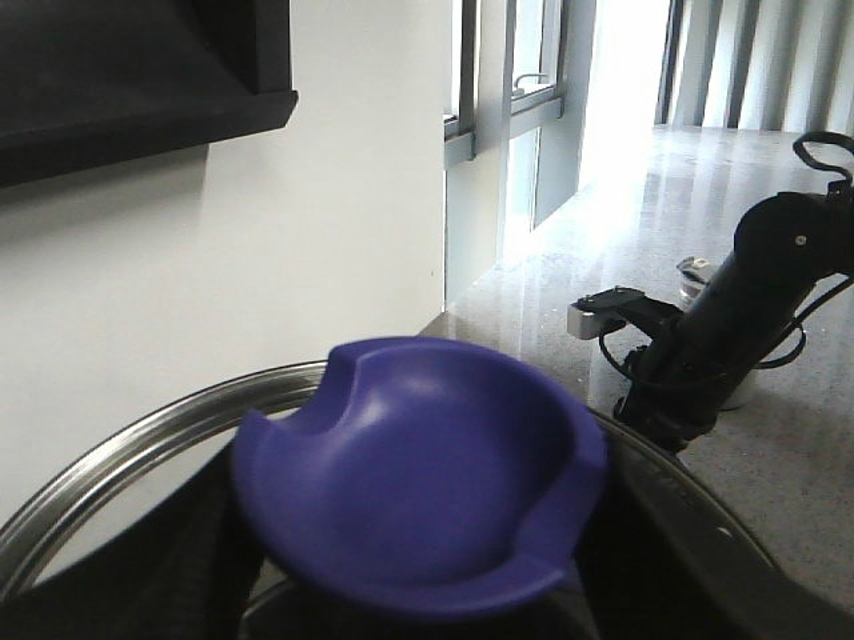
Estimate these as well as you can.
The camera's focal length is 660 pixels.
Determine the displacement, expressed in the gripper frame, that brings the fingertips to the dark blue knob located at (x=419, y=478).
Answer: Left: 0.1 centimeters, then up: 0.8 centimeters, then back: 1.0 centimeters.
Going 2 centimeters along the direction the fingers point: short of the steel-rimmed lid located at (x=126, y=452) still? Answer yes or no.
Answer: Yes.
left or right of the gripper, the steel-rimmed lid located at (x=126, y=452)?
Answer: Left.
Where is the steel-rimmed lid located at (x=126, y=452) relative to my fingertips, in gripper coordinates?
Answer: Left: 7.6 centimeters, then down: 2.5 centimeters, then forward: 4.7 centimeters.
